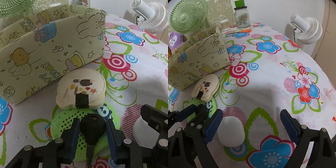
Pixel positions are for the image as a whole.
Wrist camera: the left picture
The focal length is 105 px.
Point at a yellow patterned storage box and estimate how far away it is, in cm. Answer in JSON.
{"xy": [39, 50], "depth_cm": 10.7}
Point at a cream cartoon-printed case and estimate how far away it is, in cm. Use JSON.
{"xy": [81, 87], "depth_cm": 14.9}
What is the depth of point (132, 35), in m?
0.263
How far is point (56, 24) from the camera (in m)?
0.096
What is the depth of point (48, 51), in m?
0.118
